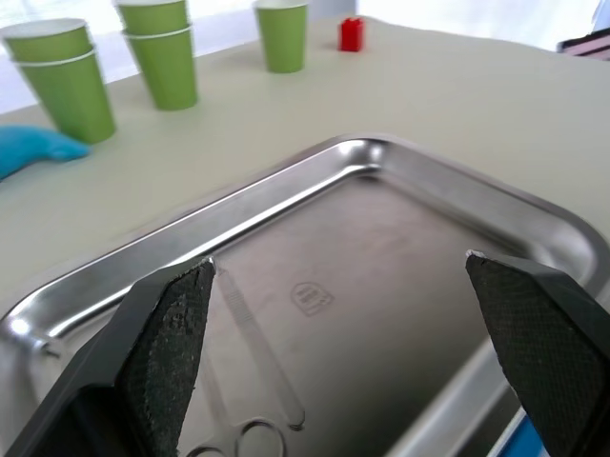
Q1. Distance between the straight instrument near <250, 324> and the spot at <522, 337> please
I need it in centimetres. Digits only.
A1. 16

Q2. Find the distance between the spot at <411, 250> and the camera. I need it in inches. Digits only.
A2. 10

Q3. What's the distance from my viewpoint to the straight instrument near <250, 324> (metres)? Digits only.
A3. 0.22

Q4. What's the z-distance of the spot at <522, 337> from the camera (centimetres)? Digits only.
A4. 8

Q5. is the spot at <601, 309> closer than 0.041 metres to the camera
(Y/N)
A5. N.

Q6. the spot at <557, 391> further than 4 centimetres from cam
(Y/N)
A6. Y.

